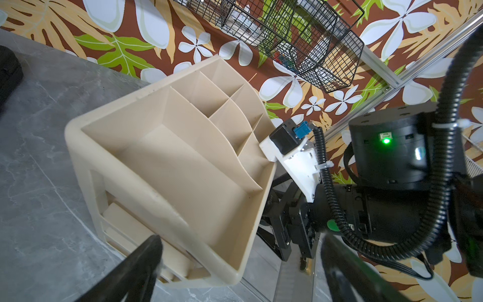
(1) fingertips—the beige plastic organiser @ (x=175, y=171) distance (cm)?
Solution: 11.1
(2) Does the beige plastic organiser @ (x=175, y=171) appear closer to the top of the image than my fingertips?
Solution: yes
